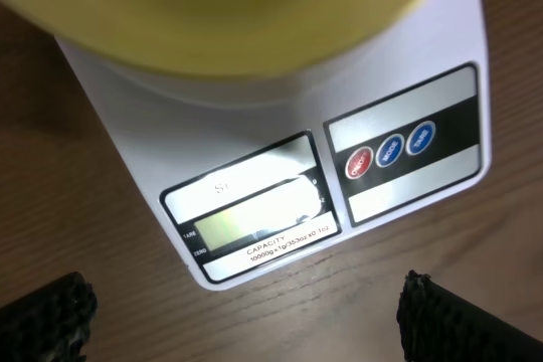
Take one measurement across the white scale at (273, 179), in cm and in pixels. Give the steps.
Physical span ~ 15.8 cm
Edge pixels: (128, 167), (488, 126)
Span in pixels = sqrt((488 - 128)**2 + (167 - 126)**2) = 362 px
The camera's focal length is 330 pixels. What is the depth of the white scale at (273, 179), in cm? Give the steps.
Depth = focal length * physical span / span in pixels = 330 * 15.8 / 362 = 14.4 cm
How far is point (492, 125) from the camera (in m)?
0.166
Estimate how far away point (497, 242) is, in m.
0.189
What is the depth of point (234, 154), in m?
0.133
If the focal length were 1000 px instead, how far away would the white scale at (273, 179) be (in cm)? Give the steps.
Depth = focal length * physical span / span in pixels = 1000 * 15.8 / 362 = 43.6 cm
